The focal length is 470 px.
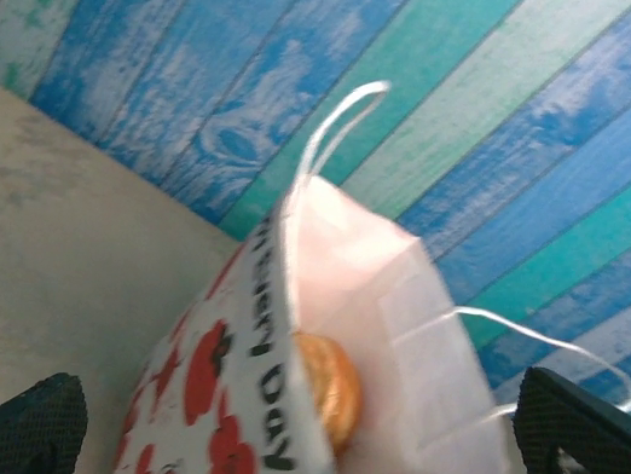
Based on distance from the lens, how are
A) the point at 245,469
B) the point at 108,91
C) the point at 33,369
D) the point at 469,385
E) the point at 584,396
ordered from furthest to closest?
the point at 108,91 > the point at 33,369 > the point at 469,385 > the point at 245,469 > the point at 584,396

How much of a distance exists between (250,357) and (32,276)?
0.307m

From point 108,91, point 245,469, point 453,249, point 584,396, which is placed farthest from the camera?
point 453,249

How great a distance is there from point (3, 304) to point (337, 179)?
40.8cm

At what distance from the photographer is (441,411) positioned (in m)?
0.285

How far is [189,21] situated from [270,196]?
24.1 centimetres

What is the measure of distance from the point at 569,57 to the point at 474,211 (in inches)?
8.52

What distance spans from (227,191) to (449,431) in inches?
17.92

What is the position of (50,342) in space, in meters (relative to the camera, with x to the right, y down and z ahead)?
(-0.228, 0.091, 0.394)

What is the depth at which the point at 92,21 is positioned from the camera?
52.6 cm

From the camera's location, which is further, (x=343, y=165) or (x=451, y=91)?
(x=343, y=165)

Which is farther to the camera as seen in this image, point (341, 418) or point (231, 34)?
point (231, 34)

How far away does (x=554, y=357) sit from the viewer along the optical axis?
31.79 inches

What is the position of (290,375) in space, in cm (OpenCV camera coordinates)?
(-1.0, 5.5, 18.9)

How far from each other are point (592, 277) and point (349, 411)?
0.562 meters

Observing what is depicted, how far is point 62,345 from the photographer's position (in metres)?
0.400

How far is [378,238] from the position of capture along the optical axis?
13.90 inches

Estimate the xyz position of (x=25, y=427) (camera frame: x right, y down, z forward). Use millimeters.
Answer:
(-47, 31, 74)

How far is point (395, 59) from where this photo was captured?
21.60 inches

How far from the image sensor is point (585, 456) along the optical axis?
0.075m

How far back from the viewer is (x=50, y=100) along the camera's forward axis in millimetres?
577

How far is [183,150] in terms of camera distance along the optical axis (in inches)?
24.17

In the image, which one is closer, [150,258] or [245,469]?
[245,469]
